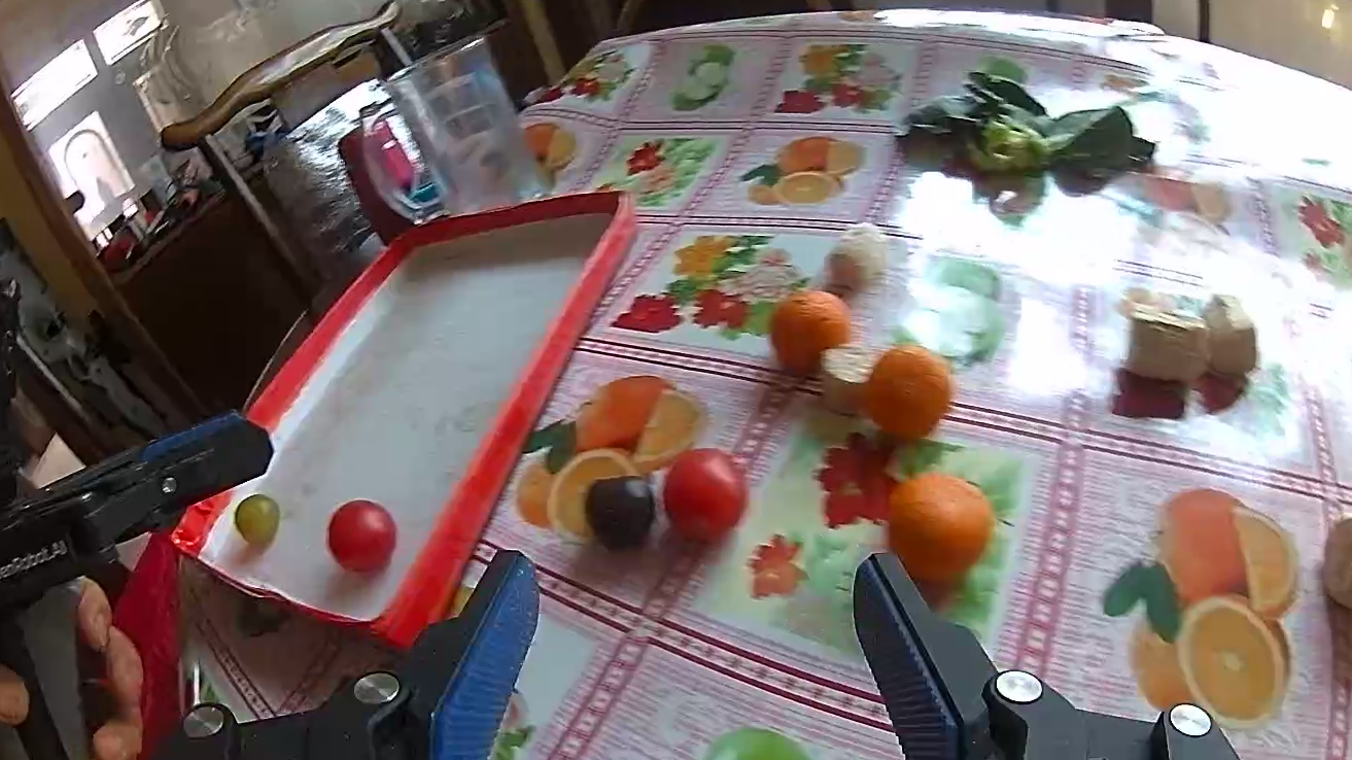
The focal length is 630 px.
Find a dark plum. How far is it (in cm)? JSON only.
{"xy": [620, 512], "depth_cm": 22.3}
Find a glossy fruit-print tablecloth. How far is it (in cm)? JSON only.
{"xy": [1037, 412], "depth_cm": 22.7}
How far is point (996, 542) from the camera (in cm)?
19.5
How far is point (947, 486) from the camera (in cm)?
18.4
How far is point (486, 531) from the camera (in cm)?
25.7
